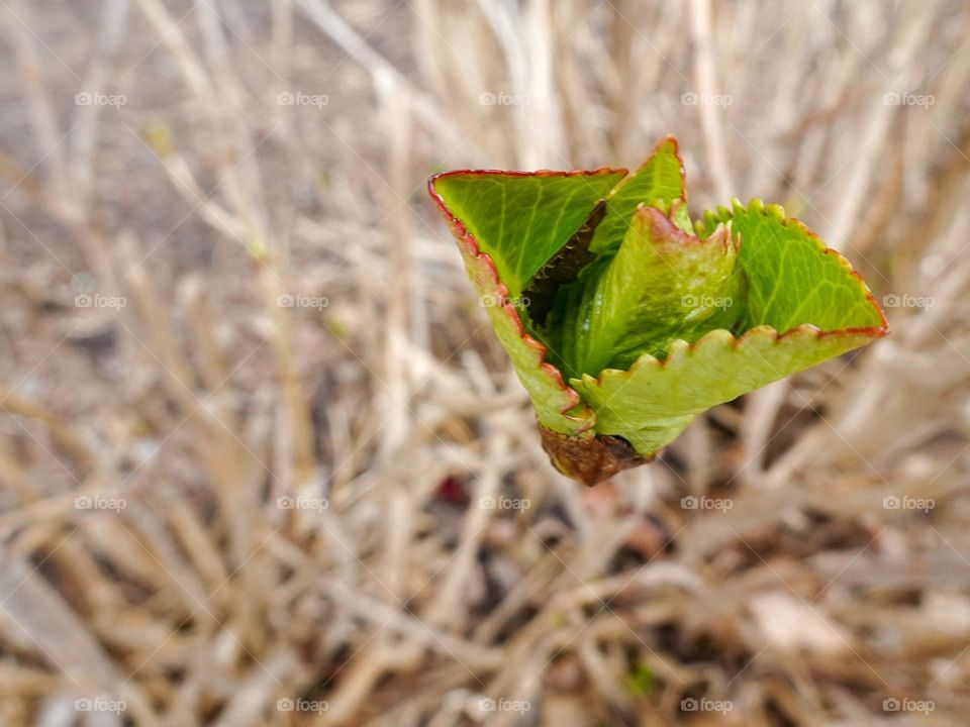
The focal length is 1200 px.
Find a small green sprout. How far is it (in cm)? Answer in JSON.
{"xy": [643, 299], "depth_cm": 9.0}
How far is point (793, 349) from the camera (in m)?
0.083
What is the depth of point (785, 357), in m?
0.084
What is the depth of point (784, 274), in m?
0.091
